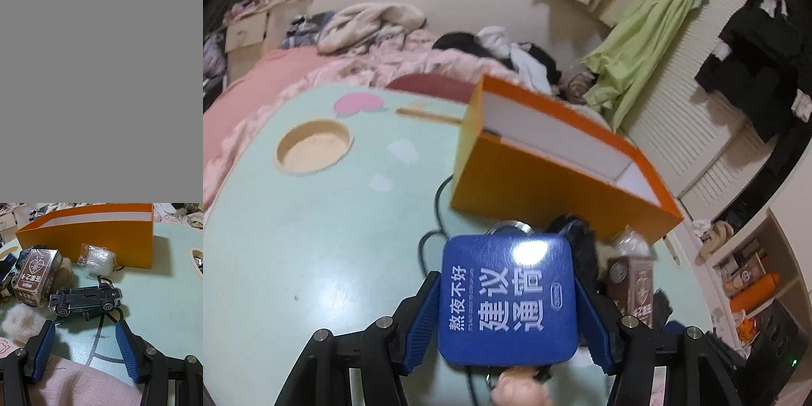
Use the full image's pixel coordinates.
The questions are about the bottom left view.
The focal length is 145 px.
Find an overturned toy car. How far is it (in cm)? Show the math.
Position in the image: (85, 301)
Edge pixels: (55, 312), (118, 288)
Apparent size = √((118 − 55)² + (312 − 288)²) = 67 px
Real size ≈ 6.3 cm
Depth = focal length × real size / apparent size = 145 × 6.3 / 67 = 13.6 cm
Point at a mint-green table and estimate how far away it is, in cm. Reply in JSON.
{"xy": [167, 313], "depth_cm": 12.3}
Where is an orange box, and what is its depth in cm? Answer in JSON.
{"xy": [92, 235], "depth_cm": 18.0}
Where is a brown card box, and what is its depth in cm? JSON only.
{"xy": [36, 275], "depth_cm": 14.5}
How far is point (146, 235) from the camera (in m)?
0.15
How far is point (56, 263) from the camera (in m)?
0.16
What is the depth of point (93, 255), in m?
0.17
